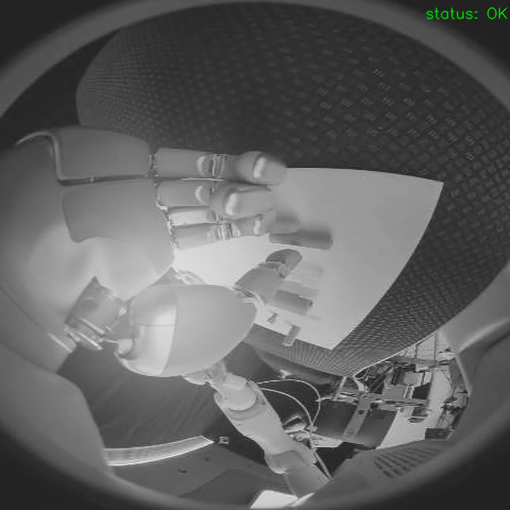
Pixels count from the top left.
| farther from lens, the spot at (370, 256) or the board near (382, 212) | The spot at (370, 256) |
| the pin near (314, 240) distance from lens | 13.3 cm |
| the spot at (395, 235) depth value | 10.4 cm |
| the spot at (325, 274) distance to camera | 16.5 cm |
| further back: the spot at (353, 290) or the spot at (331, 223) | The spot at (353, 290) |
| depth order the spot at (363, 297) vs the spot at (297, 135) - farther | The spot at (363, 297) |
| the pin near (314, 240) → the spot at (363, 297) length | 10.4 cm |
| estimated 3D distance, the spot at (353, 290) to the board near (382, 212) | 10.4 cm |
